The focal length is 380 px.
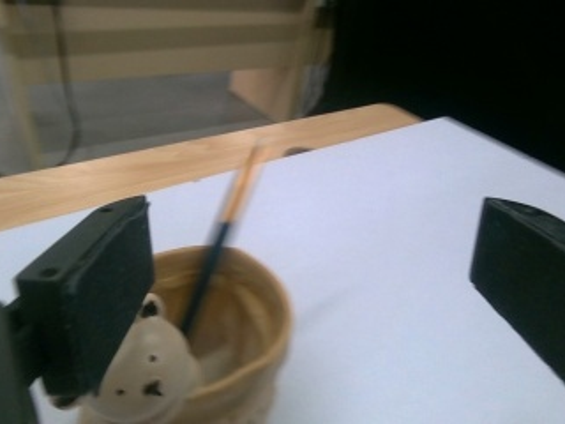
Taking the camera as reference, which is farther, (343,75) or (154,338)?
(343,75)

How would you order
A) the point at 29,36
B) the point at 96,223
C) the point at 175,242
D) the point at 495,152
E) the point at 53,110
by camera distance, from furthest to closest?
the point at 53,110
the point at 29,36
the point at 495,152
the point at 175,242
the point at 96,223

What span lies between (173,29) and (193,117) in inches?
23.68

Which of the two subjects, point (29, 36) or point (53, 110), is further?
point (53, 110)

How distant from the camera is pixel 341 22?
1.386 m

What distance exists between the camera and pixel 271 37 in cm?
167.4

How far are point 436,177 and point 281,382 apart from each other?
0.956 feet

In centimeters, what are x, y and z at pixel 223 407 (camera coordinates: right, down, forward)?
(-1.9, 6.4, 12.5)

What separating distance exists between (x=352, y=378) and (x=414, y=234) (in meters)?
0.154

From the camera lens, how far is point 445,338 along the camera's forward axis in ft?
0.805

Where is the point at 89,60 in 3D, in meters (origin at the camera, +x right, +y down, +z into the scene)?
(-0.671, -0.524, 1.307)

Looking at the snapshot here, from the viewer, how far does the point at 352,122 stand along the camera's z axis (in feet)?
1.761

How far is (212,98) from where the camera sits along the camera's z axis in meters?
2.218

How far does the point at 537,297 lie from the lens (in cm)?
7.8

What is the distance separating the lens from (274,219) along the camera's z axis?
0.314 metres

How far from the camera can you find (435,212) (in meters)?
0.357

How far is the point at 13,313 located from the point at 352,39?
147.8cm
